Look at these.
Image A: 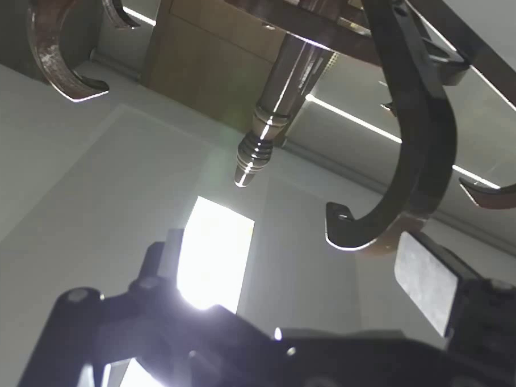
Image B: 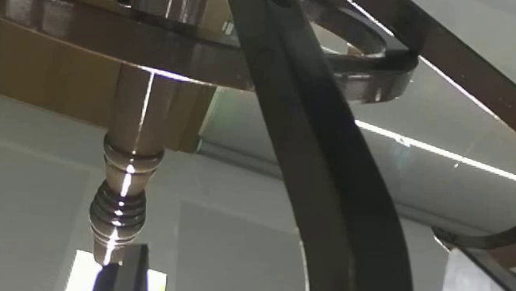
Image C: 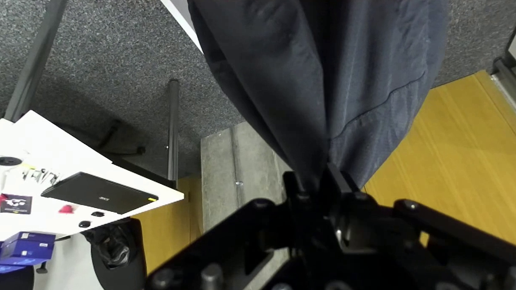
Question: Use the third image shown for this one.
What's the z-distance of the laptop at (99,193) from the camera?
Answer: 1.16 m

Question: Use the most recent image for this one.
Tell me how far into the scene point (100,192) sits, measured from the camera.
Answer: 1.16 m

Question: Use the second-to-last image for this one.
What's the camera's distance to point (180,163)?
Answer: 2.57 m

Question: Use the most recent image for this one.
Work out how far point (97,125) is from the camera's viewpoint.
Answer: 1.96 m

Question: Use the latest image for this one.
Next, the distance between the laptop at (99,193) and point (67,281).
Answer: 2.64 m

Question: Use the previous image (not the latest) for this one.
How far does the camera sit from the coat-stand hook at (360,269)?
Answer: 0.12 m

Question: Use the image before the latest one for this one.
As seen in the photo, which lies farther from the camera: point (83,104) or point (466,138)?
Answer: Point (466,138)

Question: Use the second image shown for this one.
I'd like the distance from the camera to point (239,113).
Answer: 2.67 m

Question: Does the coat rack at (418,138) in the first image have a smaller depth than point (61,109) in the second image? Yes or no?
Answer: Yes

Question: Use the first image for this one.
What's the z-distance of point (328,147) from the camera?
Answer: 2.79 m

